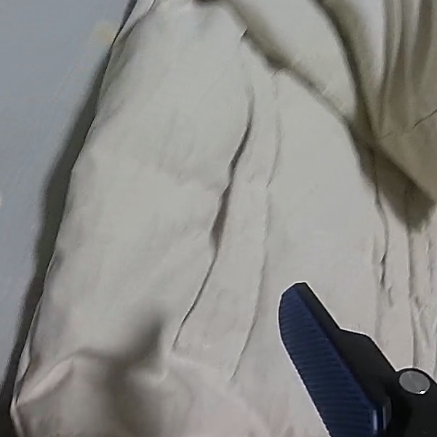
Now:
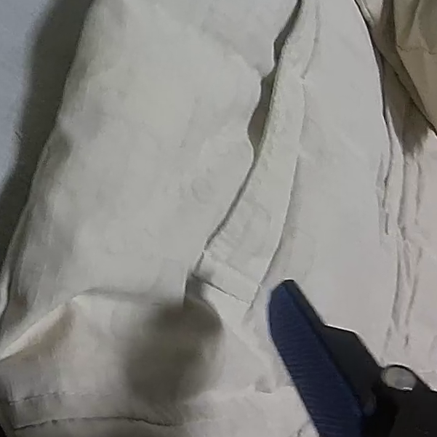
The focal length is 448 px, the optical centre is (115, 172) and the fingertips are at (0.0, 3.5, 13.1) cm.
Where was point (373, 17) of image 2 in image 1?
[349, 116]
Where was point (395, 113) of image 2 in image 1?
[392, 196]
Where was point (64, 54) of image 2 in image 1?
[62, 197]
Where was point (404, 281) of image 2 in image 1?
[423, 347]
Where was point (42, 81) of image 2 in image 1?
[50, 217]
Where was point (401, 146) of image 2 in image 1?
[404, 225]
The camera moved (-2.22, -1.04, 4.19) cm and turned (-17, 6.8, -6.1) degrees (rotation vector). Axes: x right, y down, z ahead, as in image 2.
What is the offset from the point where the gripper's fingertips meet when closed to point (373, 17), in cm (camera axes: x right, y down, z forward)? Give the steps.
In image 1: (349, 116)
Lens distortion: too large to triangulate
Estimated depth ≈ 22.7 cm
Right of the camera ≈ 15.7 cm
Down from the camera ≈ -9.4 cm
Offset = (right, down, depth) - fingertips = (15.7, -9.4, 22.7) - (0.0, 3.5, 13.1) = (15.7, -12.9, 9.6) cm
Between the fingers? no
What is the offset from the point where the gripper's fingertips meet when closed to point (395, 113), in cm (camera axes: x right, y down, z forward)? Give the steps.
In image 1: (392, 196)
Lens distortion: too large to triangulate
Estimated depth ≈ 25.9 cm
Right of the camera ≈ 19.1 cm
Down from the camera ≈ -4.0 cm
Offset = (right, down, depth) - fingertips = (19.1, -4.0, 25.9) - (0.0, 3.5, 13.1) = (19.1, -7.5, 12.8) cm
Between the fingers? no
